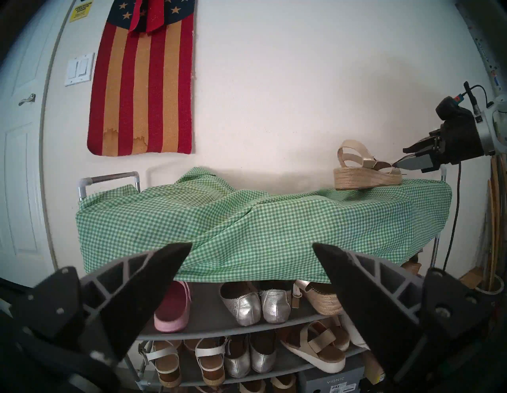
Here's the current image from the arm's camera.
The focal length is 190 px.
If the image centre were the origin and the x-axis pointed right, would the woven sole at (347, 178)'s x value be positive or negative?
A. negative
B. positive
B
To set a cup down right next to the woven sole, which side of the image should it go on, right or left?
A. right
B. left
A
